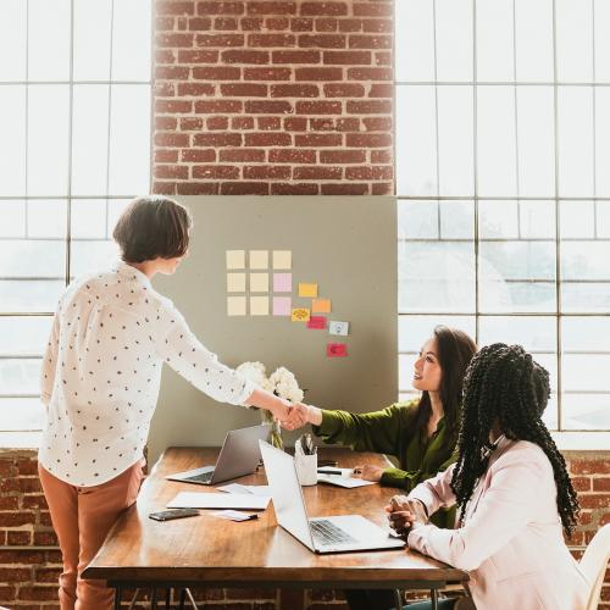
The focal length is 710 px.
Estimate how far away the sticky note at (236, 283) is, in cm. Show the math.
Edges: (236, 272), (236, 292)
True size: about 10.0 cm
Size in the image = 292 - 272 = 20 px
Depth = focal length * true size / size in the image = 710 * 10.0 / 20 = 355.0 cm
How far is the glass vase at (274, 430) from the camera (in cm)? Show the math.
Edges: (266, 410), (278, 448)
True size: about 17.1 cm
Size in the image = sqrt((278 - 266)^2 + (448 - 410)^2) = 40 px
Depth = focal length * true size / size in the image = 710 * 17.1 / 40 = 303.5 cm
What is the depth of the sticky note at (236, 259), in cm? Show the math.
Edges: (235, 249), (235, 269)
True size: about 9.7 cm
Size in the image = 269 - 249 = 20 px
Depth = focal length * true size / size in the image = 710 * 9.7 / 20 = 344.3 cm
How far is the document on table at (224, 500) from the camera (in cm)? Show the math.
Edges: (171, 500), (269, 502)
True size: about 32.8 cm
Size in the image = sqrt((269 - 171)^2 + (502 - 500)^2) = 98 px
Depth = focal length * true size / size in the image = 710 * 32.8 / 98 = 237.6 cm
